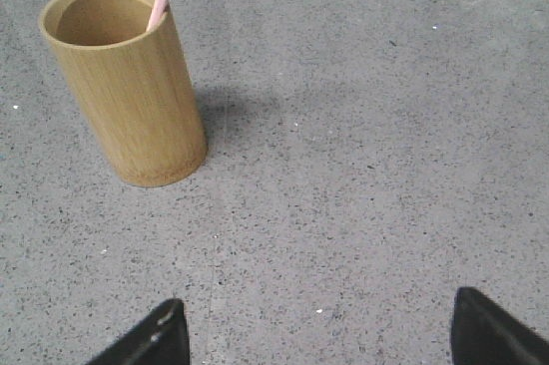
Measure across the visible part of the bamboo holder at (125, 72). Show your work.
Actual span ≈ 7.6 cm
Edge pixels: (80, 106), (183, 55)
Apparent span = √((183 - 80)² + (106 - 55)²) = 115 px
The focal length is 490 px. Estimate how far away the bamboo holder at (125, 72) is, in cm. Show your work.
Depth = focal length × actual span / apparent span = 490 × 7.6 / 115 = 32.4 cm
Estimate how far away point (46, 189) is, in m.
0.39
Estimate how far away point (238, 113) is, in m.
0.45
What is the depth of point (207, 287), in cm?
33.6
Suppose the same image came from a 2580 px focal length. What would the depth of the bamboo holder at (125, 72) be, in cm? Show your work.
Depth = focal length × actual span / apparent span = 2580 × 7.6 / 115 = 170.5 cm
